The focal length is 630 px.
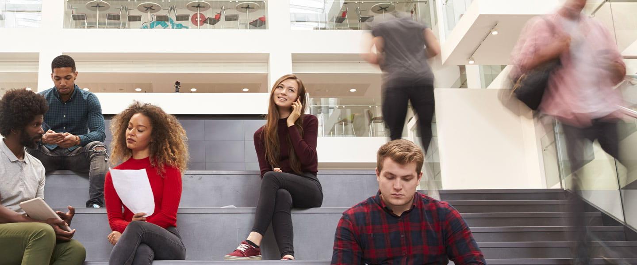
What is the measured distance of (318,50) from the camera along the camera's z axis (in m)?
12.6

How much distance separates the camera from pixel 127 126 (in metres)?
3.33

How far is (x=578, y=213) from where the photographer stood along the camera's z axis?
8.54 ft

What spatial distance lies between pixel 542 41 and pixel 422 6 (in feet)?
31.8

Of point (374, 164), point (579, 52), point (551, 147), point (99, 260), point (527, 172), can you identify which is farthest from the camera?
point (374, 164)

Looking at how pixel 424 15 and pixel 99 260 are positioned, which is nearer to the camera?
pixel 99 260

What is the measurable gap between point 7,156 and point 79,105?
1.57 metres

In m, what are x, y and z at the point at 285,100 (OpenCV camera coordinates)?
(-0.20, -0.19, 3.75)

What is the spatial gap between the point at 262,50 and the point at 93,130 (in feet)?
27.3

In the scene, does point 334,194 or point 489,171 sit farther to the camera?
point 489,171

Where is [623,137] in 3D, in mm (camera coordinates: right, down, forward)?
(1478, 23, 3062)

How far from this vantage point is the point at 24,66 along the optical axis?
12508 millimetres

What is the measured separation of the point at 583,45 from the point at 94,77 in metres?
12.0

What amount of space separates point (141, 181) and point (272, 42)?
9.91 m

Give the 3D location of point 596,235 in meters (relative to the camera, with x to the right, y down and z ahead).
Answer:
(1.65, 0.61, 3.73)

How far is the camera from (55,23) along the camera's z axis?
40.5 ft

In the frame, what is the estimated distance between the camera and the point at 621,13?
230 inches

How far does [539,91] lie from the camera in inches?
109

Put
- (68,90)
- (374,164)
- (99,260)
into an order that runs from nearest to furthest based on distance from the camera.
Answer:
(99,260)
(68,90)
(374,164)

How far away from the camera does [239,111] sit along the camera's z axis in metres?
12.2

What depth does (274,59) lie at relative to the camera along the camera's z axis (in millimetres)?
12484

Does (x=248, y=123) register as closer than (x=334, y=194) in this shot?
No

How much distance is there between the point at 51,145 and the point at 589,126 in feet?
11.0
